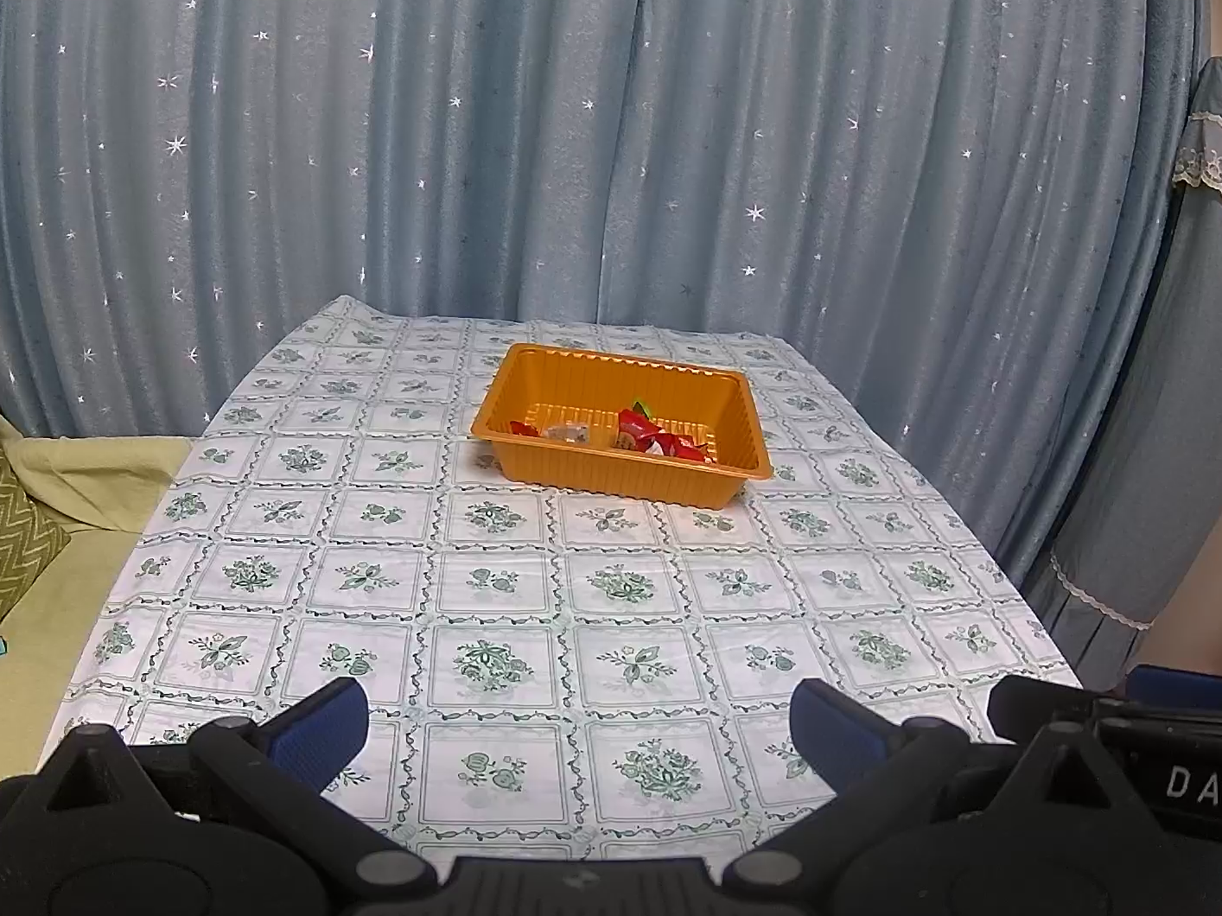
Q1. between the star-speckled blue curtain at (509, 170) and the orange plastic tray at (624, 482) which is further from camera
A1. The star-speckled blue curtain.

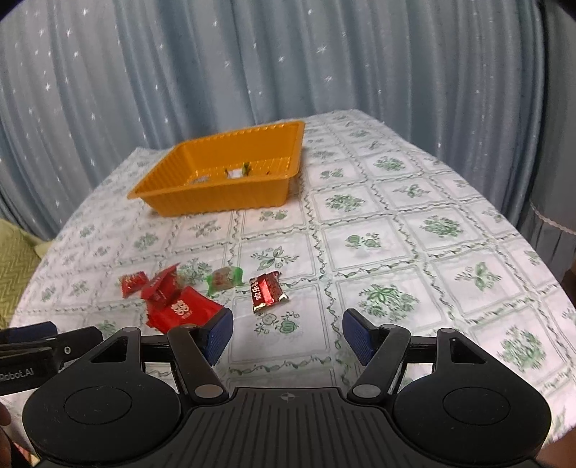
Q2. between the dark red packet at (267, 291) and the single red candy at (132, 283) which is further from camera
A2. The single red candy.

